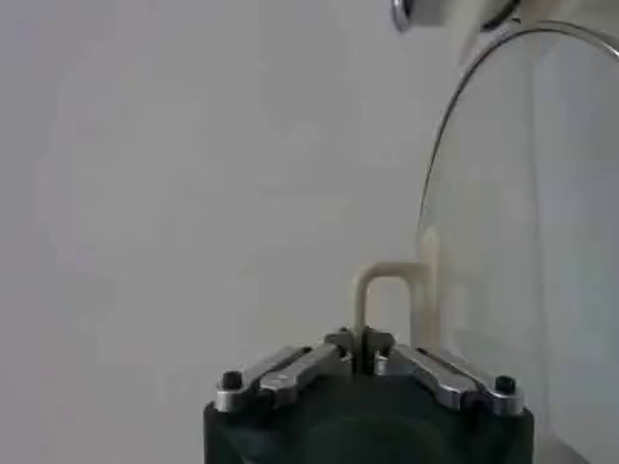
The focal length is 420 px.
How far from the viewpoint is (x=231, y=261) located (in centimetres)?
56.9

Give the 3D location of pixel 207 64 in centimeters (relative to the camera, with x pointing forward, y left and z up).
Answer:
(58.2, 13.9, 23.0)

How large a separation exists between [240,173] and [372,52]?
0.25m

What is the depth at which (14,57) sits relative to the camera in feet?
1.95

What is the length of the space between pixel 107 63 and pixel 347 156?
35.4 centimetres

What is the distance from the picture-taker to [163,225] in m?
0.57

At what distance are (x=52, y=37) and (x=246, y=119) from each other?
291 millimetres

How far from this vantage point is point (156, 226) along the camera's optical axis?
575 mm

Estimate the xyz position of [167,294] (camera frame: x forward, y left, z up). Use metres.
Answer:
(0.571, 0.190, -0.084)

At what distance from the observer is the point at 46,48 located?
0.59 meters

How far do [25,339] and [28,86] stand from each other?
343 mm

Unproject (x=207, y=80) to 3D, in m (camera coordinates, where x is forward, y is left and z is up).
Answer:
(0.581, 0.139, 0.209)

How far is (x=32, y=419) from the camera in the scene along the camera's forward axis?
22.41 inches

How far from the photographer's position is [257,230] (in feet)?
1.87

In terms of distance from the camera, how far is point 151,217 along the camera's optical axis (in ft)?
1.89

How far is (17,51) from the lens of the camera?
0.59 metres

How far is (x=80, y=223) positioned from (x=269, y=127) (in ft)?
0.94

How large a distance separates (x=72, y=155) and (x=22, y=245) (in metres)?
0.14
